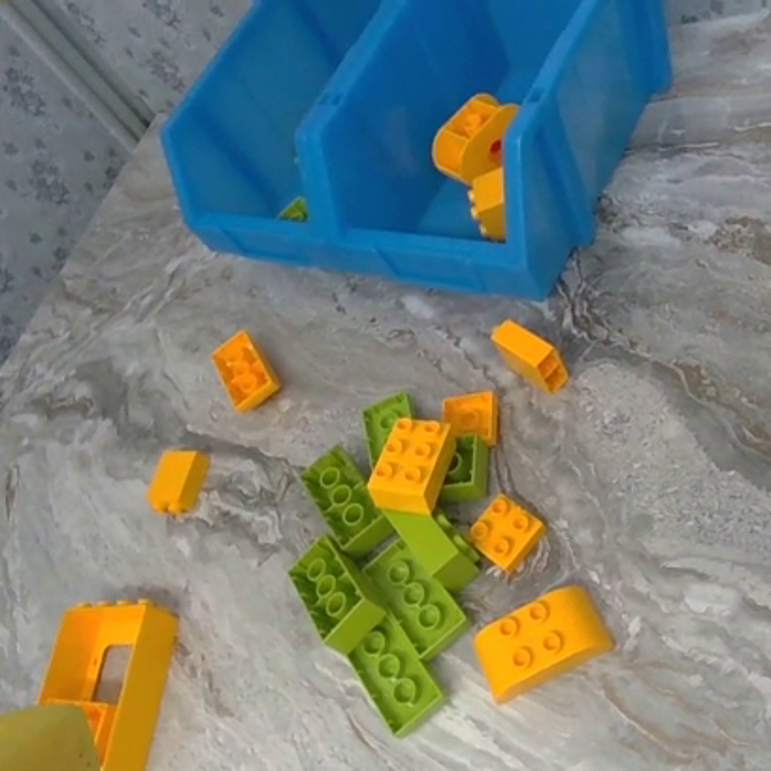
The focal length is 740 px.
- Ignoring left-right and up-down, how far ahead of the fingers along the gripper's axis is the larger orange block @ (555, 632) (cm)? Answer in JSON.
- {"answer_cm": 20.2}
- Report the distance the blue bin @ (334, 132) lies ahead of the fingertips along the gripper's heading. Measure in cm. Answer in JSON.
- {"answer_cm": 42.3}
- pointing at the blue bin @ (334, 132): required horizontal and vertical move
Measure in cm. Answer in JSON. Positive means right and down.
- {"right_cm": -6.9, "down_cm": -5.8}
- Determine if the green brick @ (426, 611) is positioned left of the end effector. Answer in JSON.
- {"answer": true}
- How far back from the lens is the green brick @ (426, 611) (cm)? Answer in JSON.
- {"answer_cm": 38.4}
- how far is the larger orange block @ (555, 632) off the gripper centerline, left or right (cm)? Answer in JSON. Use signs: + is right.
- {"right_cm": 4.9}
